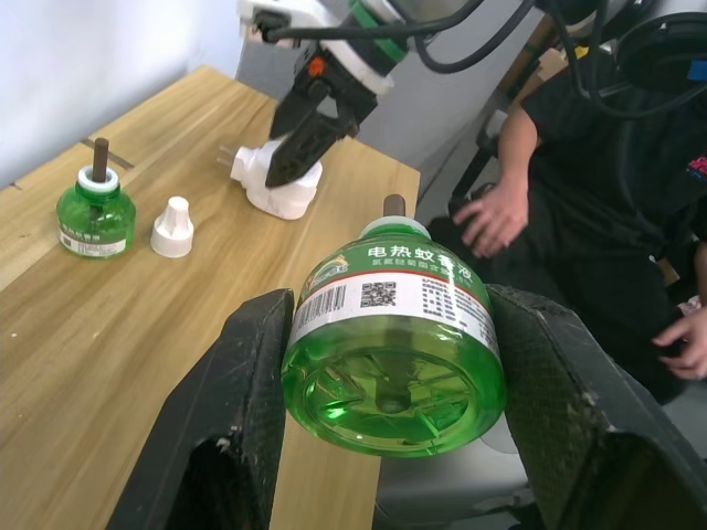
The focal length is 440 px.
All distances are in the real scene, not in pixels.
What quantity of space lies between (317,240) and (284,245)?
1.30 inches

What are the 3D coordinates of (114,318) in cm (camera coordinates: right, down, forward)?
(-13.6, 3.2, 25.3)

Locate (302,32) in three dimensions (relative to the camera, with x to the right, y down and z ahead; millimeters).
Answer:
(-28, -139, 263)

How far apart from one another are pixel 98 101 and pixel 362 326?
15.46 inches

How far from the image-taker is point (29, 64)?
0.280 metres

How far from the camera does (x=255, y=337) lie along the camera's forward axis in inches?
2.88

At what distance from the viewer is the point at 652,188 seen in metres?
0.861

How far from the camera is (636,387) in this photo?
61mm

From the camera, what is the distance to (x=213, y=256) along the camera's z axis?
0.314 m

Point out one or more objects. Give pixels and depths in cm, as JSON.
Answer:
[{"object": "green liquid bottle", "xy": [392, 332], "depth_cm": 7.1}]

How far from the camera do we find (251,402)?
6.2 centimetres

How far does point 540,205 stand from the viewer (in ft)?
2.989

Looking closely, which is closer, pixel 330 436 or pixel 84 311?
pixel 330 436

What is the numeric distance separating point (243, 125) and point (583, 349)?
1.454 ft

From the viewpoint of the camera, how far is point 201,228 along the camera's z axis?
329mm

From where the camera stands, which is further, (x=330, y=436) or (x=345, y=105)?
(x=345, y=105)

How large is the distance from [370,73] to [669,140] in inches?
32.35

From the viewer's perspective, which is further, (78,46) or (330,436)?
(78,46)
